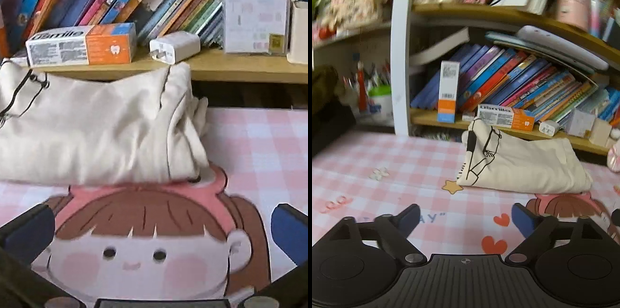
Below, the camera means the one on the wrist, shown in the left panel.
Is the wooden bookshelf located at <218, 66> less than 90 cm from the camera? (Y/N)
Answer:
Y
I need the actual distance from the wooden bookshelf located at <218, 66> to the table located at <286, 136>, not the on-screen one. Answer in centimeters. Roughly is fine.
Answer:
12
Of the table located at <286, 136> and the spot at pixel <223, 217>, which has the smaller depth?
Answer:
spot at pixel <223, 217>
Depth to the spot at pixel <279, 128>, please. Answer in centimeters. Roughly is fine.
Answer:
35
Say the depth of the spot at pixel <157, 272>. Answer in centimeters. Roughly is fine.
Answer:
23
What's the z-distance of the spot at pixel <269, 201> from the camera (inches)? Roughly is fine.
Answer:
11
